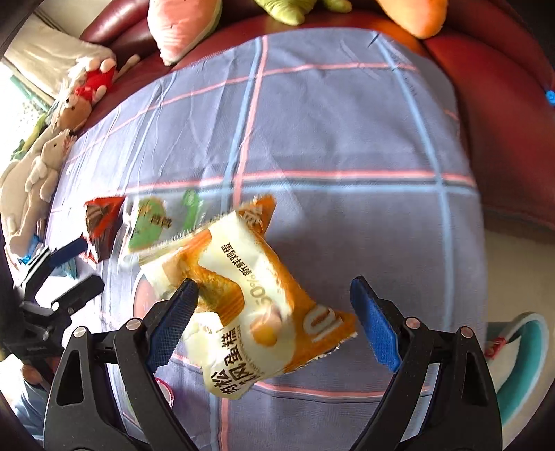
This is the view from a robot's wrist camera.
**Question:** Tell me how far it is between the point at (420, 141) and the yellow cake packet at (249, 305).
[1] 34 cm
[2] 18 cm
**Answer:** 2

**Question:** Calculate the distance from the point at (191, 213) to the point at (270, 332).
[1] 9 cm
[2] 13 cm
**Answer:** 2

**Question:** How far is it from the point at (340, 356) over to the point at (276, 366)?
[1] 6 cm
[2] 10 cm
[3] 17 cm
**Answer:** 1

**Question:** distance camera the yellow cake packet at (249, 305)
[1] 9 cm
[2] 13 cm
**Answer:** 1

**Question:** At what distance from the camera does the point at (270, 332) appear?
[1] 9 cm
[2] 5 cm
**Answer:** 1

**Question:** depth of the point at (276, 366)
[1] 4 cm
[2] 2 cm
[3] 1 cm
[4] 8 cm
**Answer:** 4

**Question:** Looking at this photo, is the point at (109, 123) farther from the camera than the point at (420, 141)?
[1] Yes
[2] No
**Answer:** 1

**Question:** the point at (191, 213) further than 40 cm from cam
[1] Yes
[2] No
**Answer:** 2

